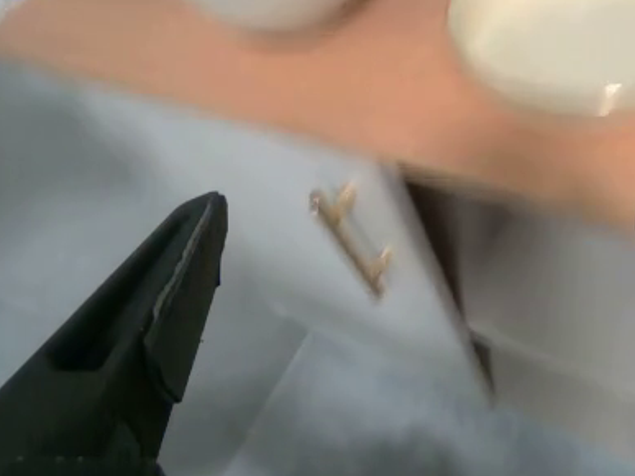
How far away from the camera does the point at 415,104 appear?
0.28 metres

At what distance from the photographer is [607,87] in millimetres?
231

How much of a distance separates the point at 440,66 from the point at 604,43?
3.49 inches

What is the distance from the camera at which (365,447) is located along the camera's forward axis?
3.156ft

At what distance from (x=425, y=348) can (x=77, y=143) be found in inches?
18.43

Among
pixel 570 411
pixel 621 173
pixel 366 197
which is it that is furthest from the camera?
pixel 570 411

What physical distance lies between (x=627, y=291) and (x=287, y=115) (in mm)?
423

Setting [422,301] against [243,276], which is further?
[243,276]

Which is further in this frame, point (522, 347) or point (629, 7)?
point (522, 347)

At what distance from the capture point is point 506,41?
28.7 centimetres

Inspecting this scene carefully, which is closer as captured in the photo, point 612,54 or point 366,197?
point 612,54

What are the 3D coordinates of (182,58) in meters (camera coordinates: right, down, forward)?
(-0.092, -0.126, 0.388)

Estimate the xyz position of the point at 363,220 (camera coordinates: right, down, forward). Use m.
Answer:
(0.036, -0.013, 0.403)

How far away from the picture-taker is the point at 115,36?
438 mm

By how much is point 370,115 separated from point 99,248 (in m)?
0.51

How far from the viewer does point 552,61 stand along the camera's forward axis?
26.8cm

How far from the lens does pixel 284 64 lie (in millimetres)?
344

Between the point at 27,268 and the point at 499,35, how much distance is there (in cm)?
57.1

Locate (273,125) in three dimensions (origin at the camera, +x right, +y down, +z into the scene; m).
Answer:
(-0.024, -0.066, 0.317)

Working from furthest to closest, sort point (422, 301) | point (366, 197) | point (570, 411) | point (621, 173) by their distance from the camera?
point (570, 411) > point (422, 301) > point (366, 197) > point (621, 173)

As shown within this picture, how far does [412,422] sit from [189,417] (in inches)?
14.74

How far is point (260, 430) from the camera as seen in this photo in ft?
3.50

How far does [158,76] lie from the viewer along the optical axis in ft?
1.26
